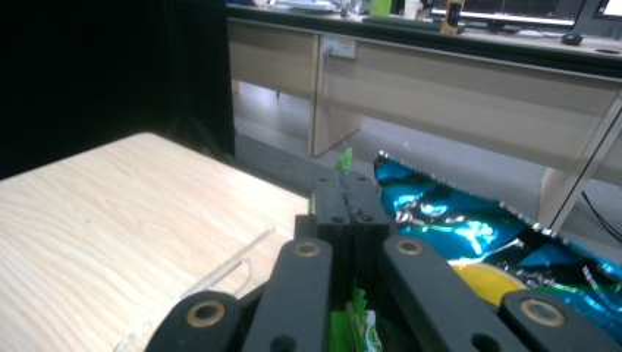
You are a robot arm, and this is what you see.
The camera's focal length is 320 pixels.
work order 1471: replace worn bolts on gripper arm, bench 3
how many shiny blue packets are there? just one
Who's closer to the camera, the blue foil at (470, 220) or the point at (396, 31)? The blue foil at (470, 220).
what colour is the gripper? the gripper is black.
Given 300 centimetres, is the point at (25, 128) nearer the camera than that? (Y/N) Y.
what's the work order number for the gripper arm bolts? it's work order 1471.
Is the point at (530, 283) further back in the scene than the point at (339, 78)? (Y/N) N.
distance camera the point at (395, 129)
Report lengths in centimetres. 222.4 centimetres.
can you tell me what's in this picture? a black robot gripper is over a light wooden table with a shiny packet and something green near its jaws, and there's a long desk in the background.
